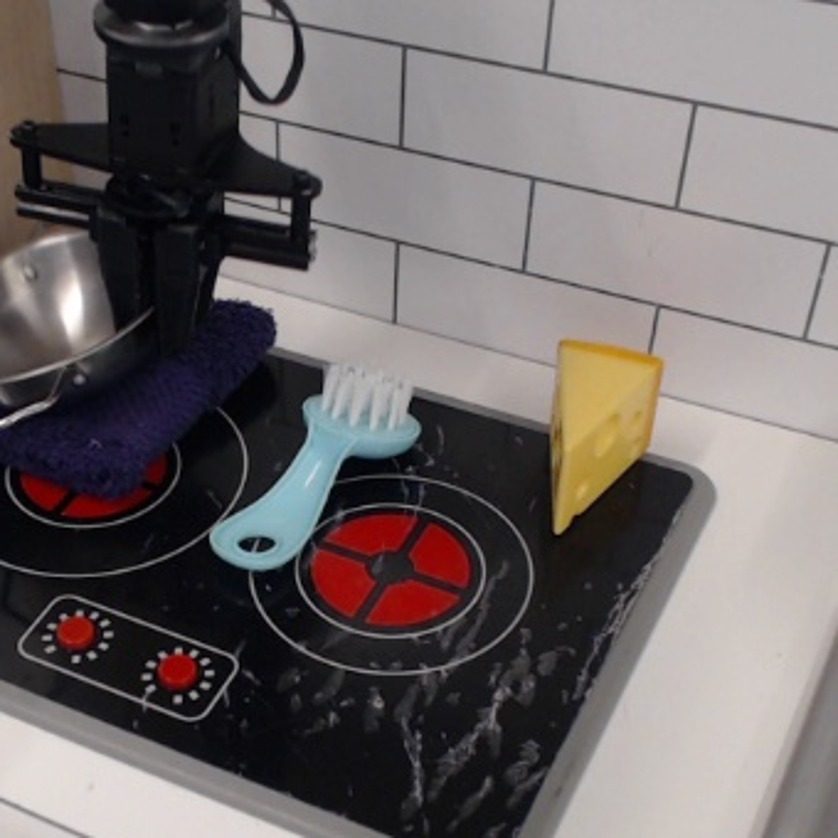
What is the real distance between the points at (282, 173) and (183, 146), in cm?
3.2
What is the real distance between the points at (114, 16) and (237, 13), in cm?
4.9
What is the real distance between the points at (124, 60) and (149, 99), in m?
0.013
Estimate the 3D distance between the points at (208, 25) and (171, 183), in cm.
4.9
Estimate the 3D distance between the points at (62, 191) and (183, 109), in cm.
6.2
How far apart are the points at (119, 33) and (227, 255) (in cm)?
7.9
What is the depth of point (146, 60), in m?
0.438
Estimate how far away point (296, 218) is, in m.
0.466
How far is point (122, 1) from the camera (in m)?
0.429
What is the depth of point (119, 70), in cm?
44.3
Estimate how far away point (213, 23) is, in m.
0.433
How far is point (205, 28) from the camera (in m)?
0.430
